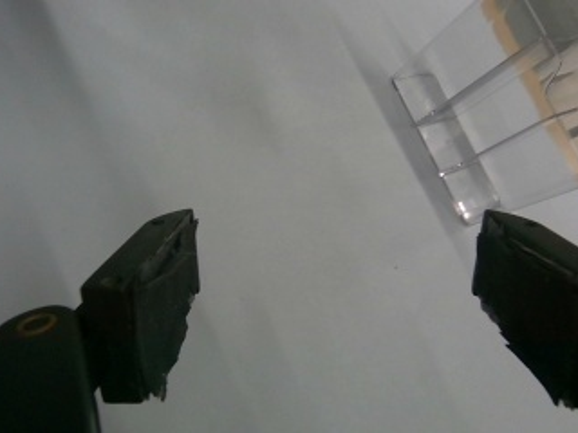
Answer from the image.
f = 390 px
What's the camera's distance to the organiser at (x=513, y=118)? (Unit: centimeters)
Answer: Around 23.1 cm.
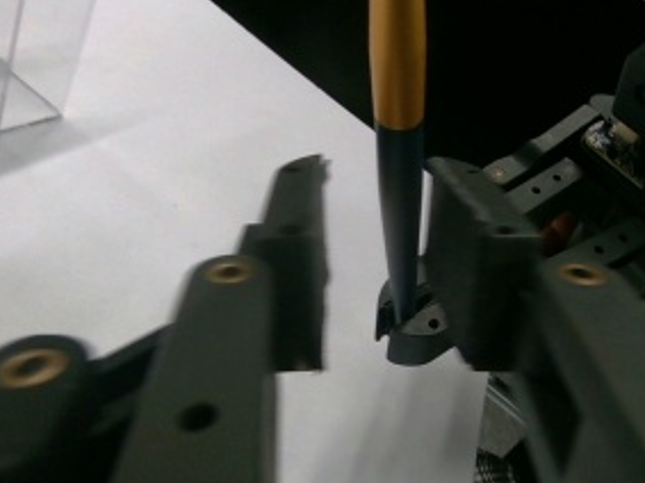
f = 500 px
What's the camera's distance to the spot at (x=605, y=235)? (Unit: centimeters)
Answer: Around 15.6 cm.
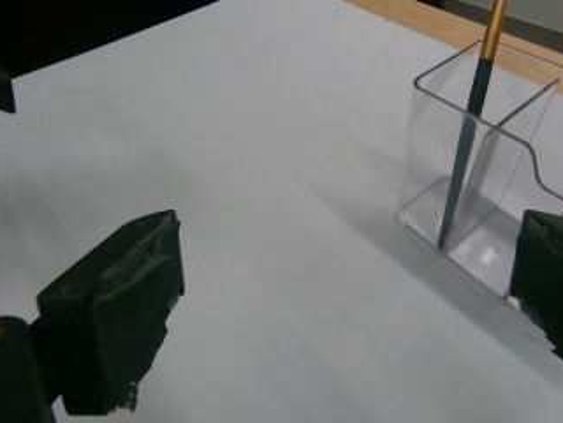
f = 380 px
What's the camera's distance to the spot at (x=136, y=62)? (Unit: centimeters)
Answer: Around 42.1 cm.
